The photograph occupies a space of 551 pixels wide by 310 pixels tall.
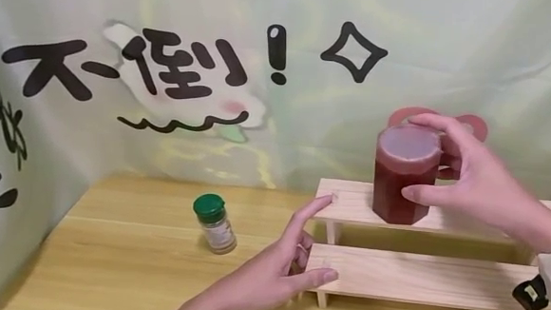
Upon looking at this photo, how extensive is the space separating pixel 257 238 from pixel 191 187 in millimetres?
169

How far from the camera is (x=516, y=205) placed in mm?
364

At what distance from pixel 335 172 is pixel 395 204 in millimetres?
170

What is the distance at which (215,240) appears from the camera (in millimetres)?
611

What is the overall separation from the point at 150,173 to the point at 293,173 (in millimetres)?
235

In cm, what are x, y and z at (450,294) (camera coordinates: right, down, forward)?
(19.6, 17.5, 47.5)

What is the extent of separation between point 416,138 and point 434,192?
6.9 centimetres

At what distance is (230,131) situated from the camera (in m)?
0.63

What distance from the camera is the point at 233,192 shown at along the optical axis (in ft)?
2.40

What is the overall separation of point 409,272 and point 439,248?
0.376 ft

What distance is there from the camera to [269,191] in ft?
2.34

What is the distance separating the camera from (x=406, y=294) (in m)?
0.49

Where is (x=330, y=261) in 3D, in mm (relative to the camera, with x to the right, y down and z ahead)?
(66, 143, 538)

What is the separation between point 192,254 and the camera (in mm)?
644

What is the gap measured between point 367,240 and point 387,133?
250 millimetres

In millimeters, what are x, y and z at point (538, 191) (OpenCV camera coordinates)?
(361, 57, 558)

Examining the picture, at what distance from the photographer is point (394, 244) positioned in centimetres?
61.7

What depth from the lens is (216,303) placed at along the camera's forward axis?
47.2cm
